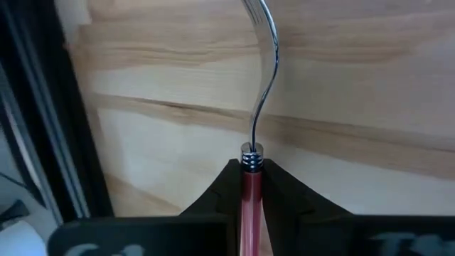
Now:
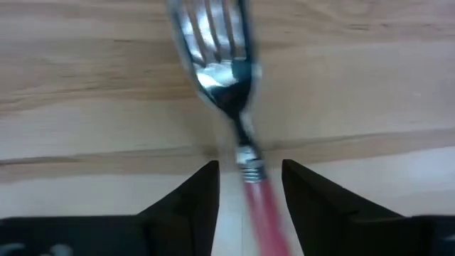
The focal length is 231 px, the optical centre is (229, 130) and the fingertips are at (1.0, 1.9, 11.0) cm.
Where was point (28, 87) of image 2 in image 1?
[218, 41]
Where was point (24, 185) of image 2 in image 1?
[192, 131]
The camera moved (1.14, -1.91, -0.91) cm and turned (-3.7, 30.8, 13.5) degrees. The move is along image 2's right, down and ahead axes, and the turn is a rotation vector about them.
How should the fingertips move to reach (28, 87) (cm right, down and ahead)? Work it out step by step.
In image 1: (218, 41)
Lens distortion: small
With the camera's turn undone = (218, 41) rotated by (3.7, -30.8, -13.5) degrees = (43, 24)
Disparity in y = 24 - 87 = -63 px
Pixels from centre = 24 - 130 = -106 px
Depth = (focal length * move down - pixels from centre * move ahead) / disparity = (231 * (-1.91) - (-106) * (-0.91)) / (-63) = (-441.21 - 96.46) / (-63) = -537.67 / (-63) = 8.5 cm
Right of the camera = (x - centre x) * depth / focal length = (28 - 229) * 8.5 / 231 = -7.4 cm
Down from the camera = (y - centre y) * depth / focal length = (87 - 130) * 8.5 / 231 = -1.6 cm
From the fingertips = (right, down, depth) - fingertips = (-7.4, -1.6, 8.5) - (1.0, 1.9, 11.0) = (-8.4, -3.5, -2.5) cm
Between the fingers? no
